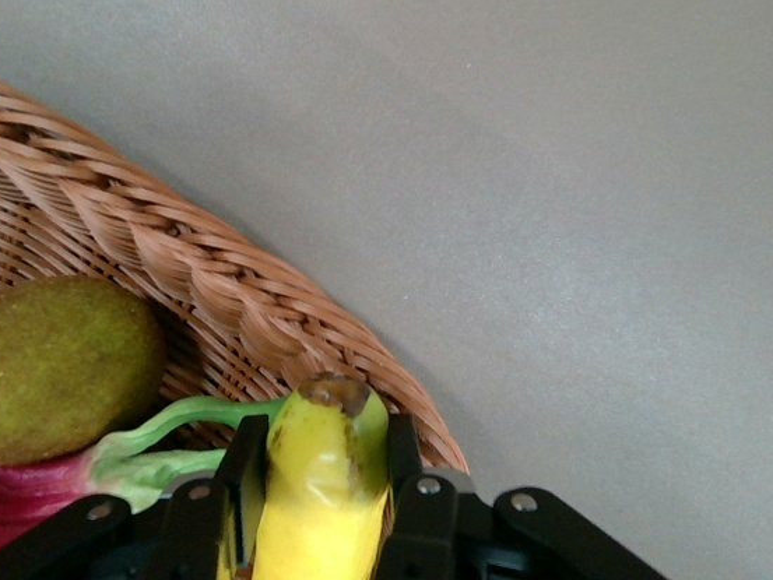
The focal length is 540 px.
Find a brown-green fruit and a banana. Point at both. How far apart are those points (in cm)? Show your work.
Brown-green fruit: pixel (49, 366), depth ~ 16.3 cm
Banana: pixel (326, 440), depth ~ 13.5 cm
Offset across the image ~ 8.7 cm
Depth offset = 16.3 - 13.5 = 2.8 cm
Straight-line distance = sqrt(offset across the image**2 + depth offset**2) = sqrt(8.7**2 + 2.8**2) = 9.1 cm
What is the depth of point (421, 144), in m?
0.220
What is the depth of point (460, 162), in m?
0.221
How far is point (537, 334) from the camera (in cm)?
22.7
